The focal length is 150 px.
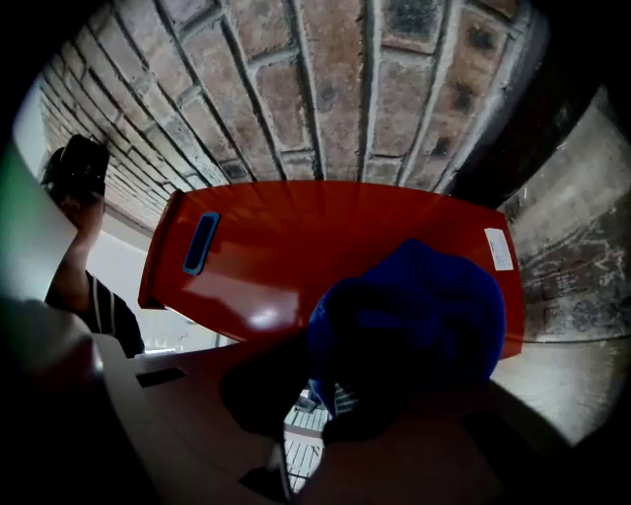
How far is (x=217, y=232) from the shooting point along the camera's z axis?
0.501ft

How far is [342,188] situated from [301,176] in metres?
0.102

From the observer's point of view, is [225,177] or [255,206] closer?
[255,206]

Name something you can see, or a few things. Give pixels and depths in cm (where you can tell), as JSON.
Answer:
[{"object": "brick wall", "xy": [324, 89]}, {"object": "bunched cloth", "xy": [408, 317]}, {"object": "box", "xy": [287, 247], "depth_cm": 13.5}]

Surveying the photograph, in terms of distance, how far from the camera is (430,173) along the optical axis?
0.531 feet

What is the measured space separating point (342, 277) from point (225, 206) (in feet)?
0.541

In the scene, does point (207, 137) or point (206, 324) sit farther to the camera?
point (207, 137)

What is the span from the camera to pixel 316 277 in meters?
0.123

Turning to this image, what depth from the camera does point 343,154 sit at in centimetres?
17.0

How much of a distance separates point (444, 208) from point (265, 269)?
19.1 cm

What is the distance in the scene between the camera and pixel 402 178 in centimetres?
18.4

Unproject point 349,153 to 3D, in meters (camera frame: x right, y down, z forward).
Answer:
(0.038, -0.130, 0.167)

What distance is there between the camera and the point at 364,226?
5.21 inches

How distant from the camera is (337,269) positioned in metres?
0.123

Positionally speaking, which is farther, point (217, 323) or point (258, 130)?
point (258, 130)

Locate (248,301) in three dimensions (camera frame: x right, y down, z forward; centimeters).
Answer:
(-6.4, 4.1, 12.4)

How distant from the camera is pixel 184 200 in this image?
0.188 metres

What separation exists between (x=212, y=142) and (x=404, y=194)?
0.269 m
